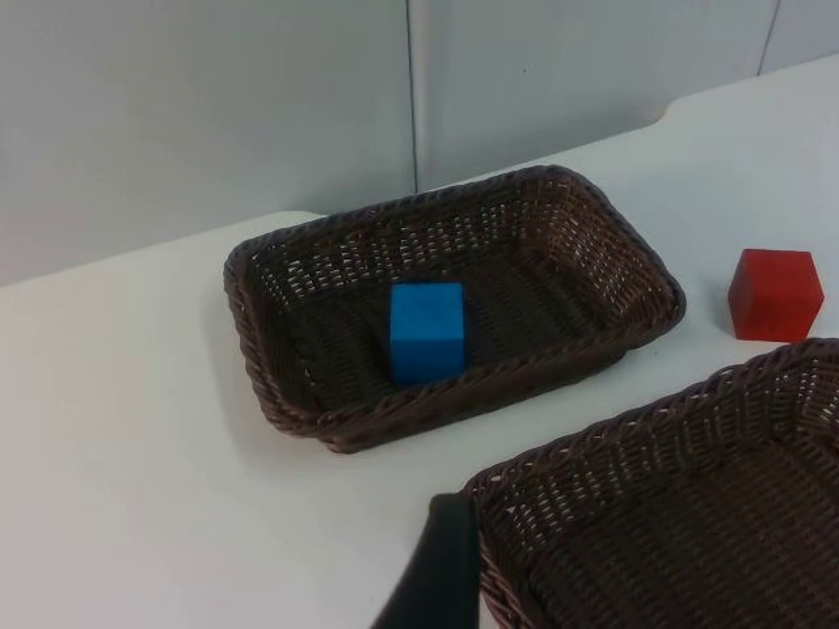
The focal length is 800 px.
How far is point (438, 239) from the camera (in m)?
0.638
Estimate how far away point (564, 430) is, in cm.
55.4
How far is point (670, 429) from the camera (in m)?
0.492
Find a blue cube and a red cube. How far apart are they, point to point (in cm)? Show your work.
Blue cube: pixel (426, 332), depth ≈ 52.9 cm
Red cube: pixel (774, 295), depth ≈ 57.5 cm
Difference across the image ≈ 24.8 cm
Depth difference = 57.5 − 52.9 = 4.6 cm
Total distance = √(difference across the image² + depth difference²) = √(24.8² + 4.6²) = 25.2 cm
